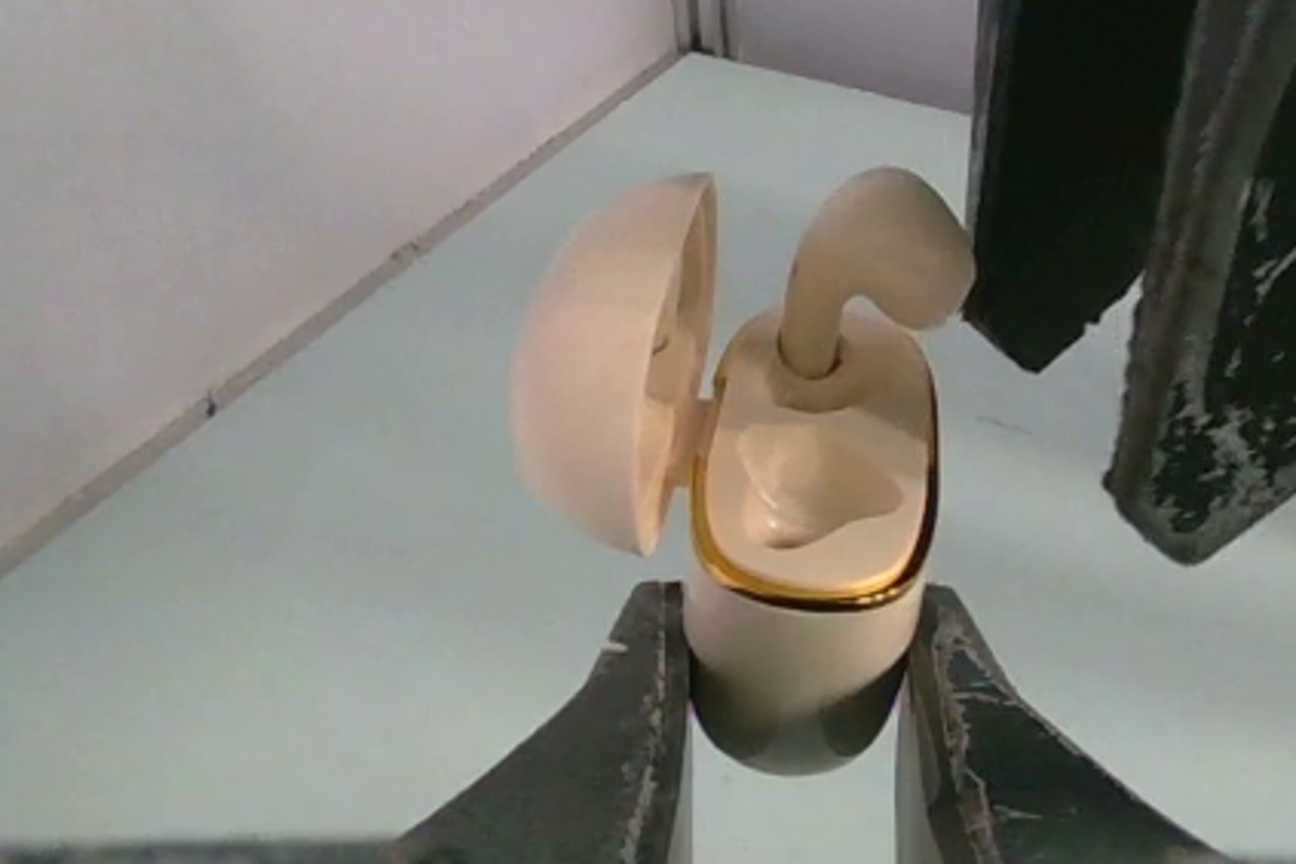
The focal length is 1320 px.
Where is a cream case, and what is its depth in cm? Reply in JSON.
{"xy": [801, 451], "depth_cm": 12.8}
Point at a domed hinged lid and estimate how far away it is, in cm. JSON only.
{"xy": [611, 341], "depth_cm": 11.9}
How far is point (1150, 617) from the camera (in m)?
0.491
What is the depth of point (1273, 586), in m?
0.502
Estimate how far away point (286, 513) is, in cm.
53.9
